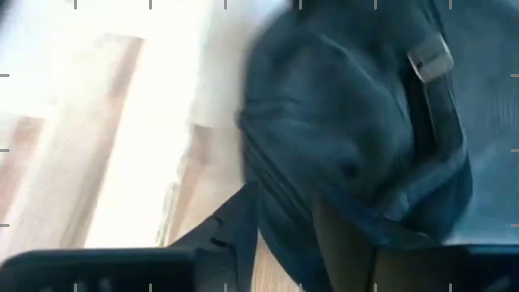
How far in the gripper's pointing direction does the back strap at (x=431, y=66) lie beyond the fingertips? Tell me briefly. Approximately 7.9 cm.
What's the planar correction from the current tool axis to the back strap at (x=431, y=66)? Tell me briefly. Translate 9.7 cm right and 4.5 cm up.
